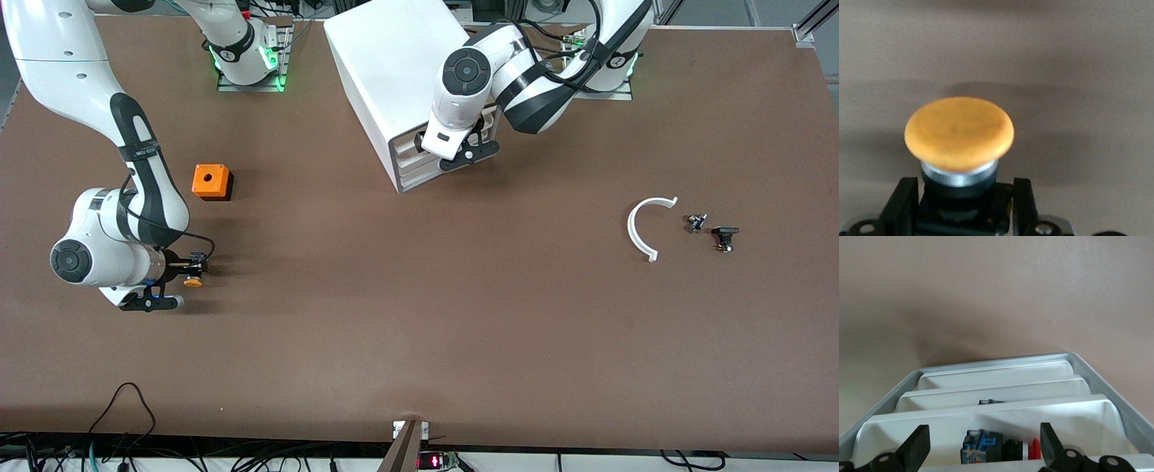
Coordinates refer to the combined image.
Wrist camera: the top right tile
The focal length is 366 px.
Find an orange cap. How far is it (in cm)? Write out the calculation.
Location: (959, 129)
Edge pixels: (904, 135), (1012, 135)
Span in pixels = 1012 - 904 = 108 px
Actual span ≈ 3.8 cm
Depth = focal length × actual span / span in pixels = 366 × 3.8 / 108 = 12.9 cm
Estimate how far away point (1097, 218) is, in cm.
19.0
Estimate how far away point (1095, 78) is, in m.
0.163
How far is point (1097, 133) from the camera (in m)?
0.173
